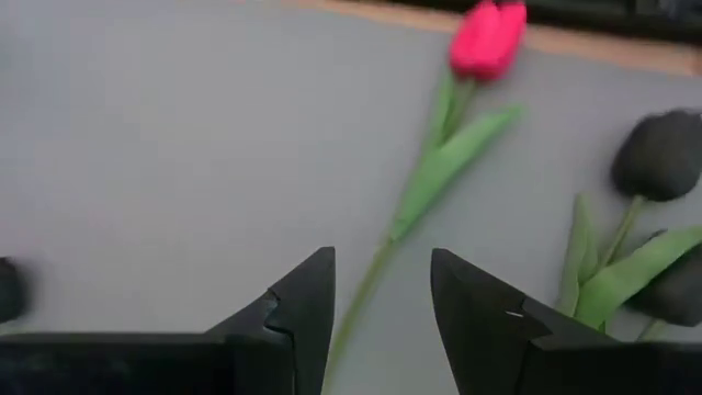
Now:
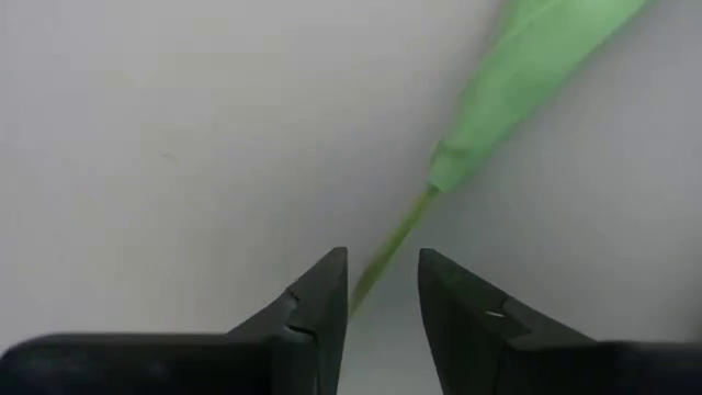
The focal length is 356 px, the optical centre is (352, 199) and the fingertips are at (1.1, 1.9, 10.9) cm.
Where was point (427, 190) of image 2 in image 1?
[387, 242]
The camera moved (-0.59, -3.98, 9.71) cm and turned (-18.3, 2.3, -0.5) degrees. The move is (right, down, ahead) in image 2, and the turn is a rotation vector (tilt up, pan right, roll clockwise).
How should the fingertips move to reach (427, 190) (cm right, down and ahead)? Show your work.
In image 1: (387, 242)
Lens distortion: small
Without the rotation = (387, 242) rotated by (18.3, -2.3, 0.5) degrees = (373, 127)
Parallax in y = 127 - 190 = -63 px
Pixels from centre = 127 - 199 = -72 px
Depth = (focal length · move down - pixels from centre · move ahead) / parallax = (356 · (-3.98) - (-72) · 9.71) / (-63) = (-1416.88 - (-699.12)) / (-63) = -717.76 / (-63) = 11.4 cm
Right of the camera = (x - centre x) · depth / focal length = (427 - 352) · 11.4 / 356 = 2.4 cm
Down from the camera = (y - centre y) · depth / focal length = (190 - 199) · 11.4 / 356 = -0.3 cm
Offset = (right, down, depth) - fingertips = (2.4, -0.3, 11.4) - (1.1, 1.9, 10.9) = (1.3, -2.2, 0.5) cm
Between the fingers? no
